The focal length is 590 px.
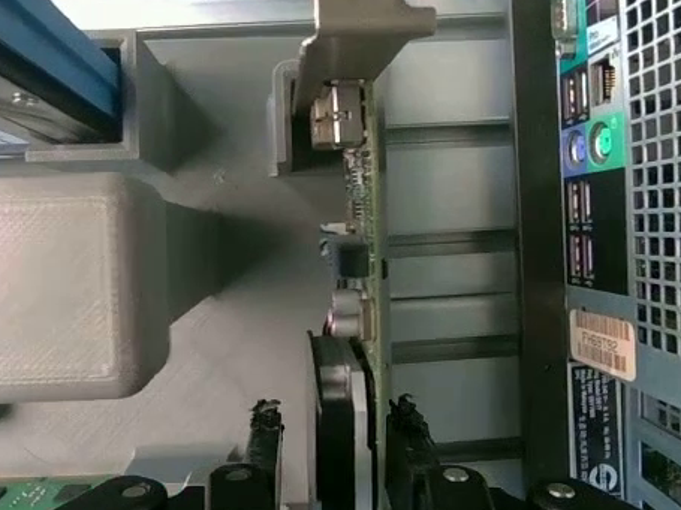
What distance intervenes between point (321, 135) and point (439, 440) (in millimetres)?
130

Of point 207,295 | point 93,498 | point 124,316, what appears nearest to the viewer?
point 124,316

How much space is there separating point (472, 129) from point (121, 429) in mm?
168

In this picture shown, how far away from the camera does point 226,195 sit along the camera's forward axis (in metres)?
0.21

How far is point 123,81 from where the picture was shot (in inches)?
6.57

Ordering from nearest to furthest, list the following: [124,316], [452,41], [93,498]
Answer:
[124,316] → [93,498] → [452,41]

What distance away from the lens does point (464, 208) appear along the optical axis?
22.0cm

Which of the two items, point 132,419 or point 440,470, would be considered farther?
point 132,419

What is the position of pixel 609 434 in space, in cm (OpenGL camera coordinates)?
(9.4, -6.3, -21.1)

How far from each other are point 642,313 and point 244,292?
0.13 metres

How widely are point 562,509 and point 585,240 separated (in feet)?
0.38

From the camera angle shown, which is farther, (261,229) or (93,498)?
(261,229)

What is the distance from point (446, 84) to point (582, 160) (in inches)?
2.25

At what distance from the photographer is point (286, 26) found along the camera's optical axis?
21.2 cm

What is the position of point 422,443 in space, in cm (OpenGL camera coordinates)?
(1.8, -4.2, -13.2)

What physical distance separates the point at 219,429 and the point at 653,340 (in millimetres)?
143

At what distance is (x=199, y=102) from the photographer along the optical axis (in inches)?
8.23

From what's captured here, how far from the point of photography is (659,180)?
15.4 cm

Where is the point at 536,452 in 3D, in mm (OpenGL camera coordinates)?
(69, -70, -213)

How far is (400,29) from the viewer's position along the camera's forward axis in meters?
0.09

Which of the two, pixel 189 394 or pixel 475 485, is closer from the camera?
pixel 475 485

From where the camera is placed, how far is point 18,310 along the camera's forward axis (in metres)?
0.07

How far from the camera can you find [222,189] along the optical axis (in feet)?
0.69
